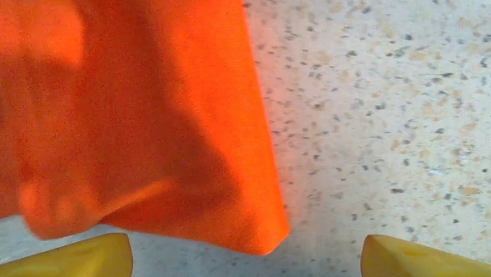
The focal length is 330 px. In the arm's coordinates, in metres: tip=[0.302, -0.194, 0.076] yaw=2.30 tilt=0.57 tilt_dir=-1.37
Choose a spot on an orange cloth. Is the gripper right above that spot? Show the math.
Orange cloth: pixel (76, 67)
Spot straight below the gripper: (313, 184)
Offset right in the picture: about -0.117 m
Offset up in the picture: about 0.052 m
Picture right, in the arm's axes = (cos(yaw), sin(yaw)) = (cos(2.30), sin(2.30)) = (-0.666, 0.746)
Picture up, in the arm's axes = (-sin(yaw), cos(yaw)) = (-0.746, -0.666)
Move = offset right * picture right + offset up * picture up = -0.117 * (-0.666, 0.746) + 0.052 * (-0.746, -0.666) = (0.039, -0.122) m
New position = tip + move = (0.302, -0.194) + (0.039, -0.122) = (0.341, -0.316) m
Distance to move = sqrt(0.039^2 + (-0.122)^2) = 0.128 m
Lined up (within 0.02 m)? 0.128 >= 0.02, so no
